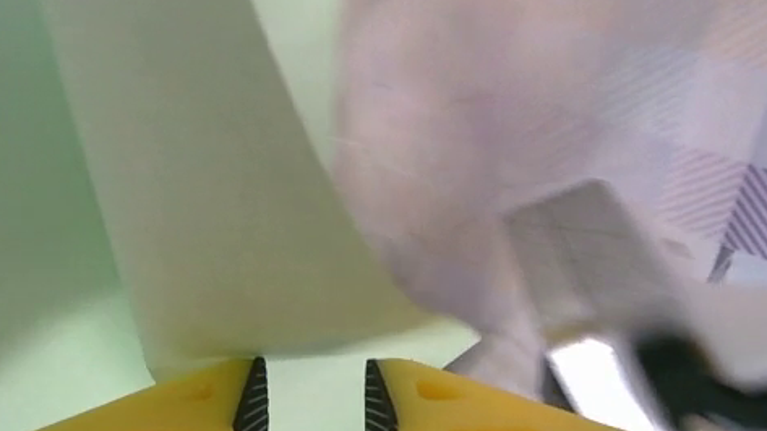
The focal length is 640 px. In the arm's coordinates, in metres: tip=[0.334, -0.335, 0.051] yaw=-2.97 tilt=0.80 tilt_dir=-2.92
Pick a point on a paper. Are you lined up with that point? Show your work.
Paper: at (180, 2)
Where the gripper would land if lowered vertically: (280, 365)
Gap right in the picture ≈ 0.004 m
Gap up in the picture ≈ 0.051 m
Picture right, in the arm's axes = (cos(yaw), sin(yaw)) = (cos(-2.97), sin(-2.97)) = (-0.985, -0.171)
Picture up, in the arm's axes = (-sin(yaw), cos(yaw)) = (0.171, -0.985)
Move = gap right * picture right + gap up * picture up = 0.004 * (-0.985, -0.171) + 0.051 * (0.171, -0.985) = (0.005, -0.051) m
New position = tip + move = (0.334, -0.335) + (0.005, -0.051) = (0.339, -0.386) m
Distance to move = sqrt(0.005^2 + (-0.051)^2) = 0.051 m
Lined up (within 0.02 m)? 0.051 >= 0.02, so no
